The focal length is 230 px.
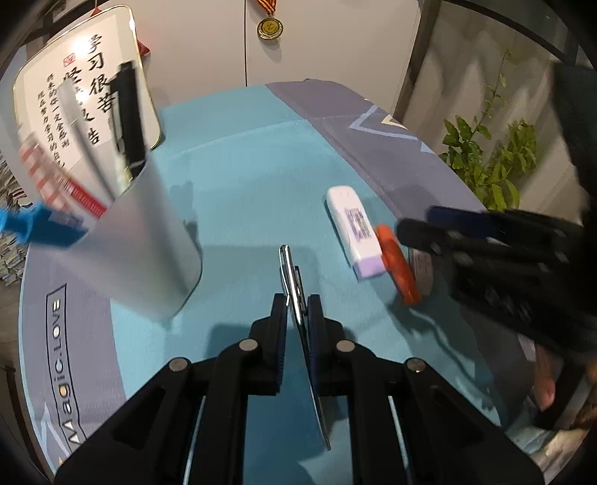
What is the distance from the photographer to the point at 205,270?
5.98 inches

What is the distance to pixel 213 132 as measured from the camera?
9.73 inches

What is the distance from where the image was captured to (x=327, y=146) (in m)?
0.241

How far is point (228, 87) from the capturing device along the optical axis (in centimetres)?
46.8

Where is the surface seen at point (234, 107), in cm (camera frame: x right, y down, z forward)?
(-9.8, -20.4, 28.9)

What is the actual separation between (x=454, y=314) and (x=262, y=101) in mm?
367

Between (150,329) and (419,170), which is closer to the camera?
(150,329)

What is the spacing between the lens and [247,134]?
0.245 m

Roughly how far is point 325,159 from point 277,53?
17.68 inches

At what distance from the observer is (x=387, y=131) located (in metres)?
0.278

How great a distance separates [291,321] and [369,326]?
0.050m

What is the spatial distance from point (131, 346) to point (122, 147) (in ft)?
0.414

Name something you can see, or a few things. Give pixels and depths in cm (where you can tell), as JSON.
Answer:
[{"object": "orange marker", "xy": [397, 269], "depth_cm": 15.3}, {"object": "slim silver pen", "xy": [293, 283]}, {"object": "small labelled eraser", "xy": [421, 269], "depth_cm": 15.2}, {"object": "pale grey pen cup", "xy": [149, 238], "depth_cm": 8.6}, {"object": "white barcode-labelled stick", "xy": [355, 227], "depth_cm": 16.1}]

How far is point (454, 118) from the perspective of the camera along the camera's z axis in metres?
0.539

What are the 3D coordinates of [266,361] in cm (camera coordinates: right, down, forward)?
(-1.2, 4.2, 7.3)

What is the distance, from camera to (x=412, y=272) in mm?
155

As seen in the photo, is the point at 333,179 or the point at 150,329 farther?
the point at 333,179
